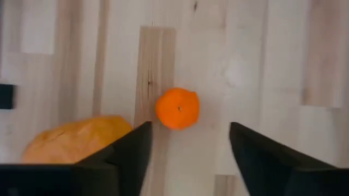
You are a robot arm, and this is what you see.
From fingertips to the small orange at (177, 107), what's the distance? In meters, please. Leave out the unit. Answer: 0.046
